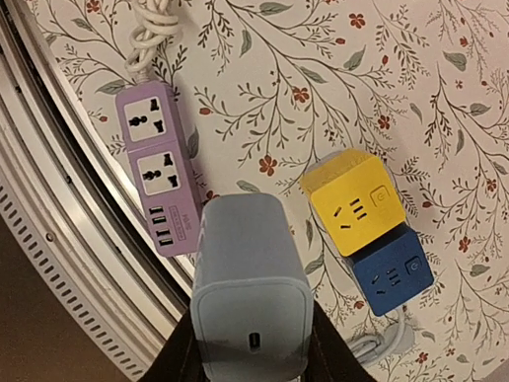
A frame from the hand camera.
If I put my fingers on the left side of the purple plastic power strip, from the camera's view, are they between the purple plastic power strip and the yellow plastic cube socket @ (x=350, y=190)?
No.
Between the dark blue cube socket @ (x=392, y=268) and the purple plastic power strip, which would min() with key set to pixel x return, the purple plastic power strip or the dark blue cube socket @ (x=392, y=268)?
The purple plastic power strip.
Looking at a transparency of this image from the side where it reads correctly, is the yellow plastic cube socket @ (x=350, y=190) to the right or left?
Right.
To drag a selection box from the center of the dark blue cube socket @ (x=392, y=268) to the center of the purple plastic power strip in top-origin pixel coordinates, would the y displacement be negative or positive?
Negative.
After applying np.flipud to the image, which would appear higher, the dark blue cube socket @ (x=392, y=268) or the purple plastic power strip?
The dark blue cube socket.
